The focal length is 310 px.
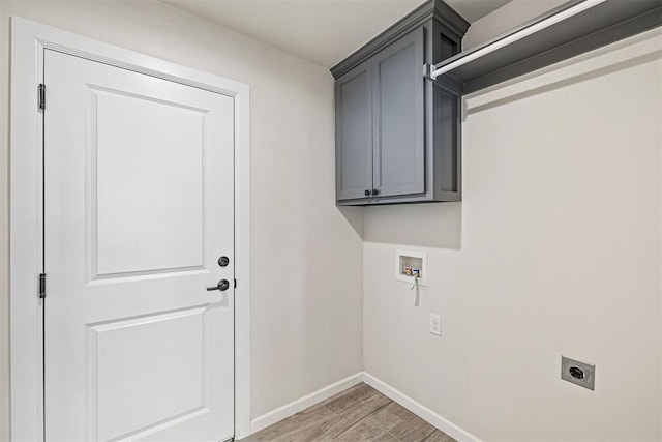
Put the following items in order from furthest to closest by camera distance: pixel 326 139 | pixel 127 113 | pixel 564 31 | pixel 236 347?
pixel 326 139, pixel 236 347, pixel 127 113, pixel 564 31

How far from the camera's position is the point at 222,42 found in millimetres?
1745

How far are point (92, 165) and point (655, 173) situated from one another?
7.56ft

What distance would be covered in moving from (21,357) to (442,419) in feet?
7.00

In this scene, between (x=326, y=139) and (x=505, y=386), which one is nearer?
(x=505, y=386)

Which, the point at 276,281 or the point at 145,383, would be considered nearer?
the point at 145,383

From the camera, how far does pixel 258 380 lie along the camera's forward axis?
6.22 feet

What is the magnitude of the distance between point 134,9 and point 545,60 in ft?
6.42

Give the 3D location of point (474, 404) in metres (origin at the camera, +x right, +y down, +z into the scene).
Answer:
(0.80, 1.03, 1.72)

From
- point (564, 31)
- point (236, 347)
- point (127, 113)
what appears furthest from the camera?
point (236, 347)

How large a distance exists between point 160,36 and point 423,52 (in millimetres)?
1343

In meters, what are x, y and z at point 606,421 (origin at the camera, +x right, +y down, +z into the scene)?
(1.14, 0.83, 1.26)

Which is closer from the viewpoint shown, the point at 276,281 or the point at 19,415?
the point at 19,415

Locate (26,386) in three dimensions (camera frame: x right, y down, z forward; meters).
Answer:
(-1.25, 0.68, 1.26)

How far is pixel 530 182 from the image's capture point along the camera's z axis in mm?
1473

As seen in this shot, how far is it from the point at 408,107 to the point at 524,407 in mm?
1638

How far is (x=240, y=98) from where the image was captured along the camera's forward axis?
179cm

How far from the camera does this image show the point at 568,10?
3.48 feet

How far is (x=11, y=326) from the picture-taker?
1229 mm

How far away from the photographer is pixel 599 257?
50.2 inches

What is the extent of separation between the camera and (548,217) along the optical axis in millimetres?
1412

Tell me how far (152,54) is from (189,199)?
2.42 ft

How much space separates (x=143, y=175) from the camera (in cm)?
151
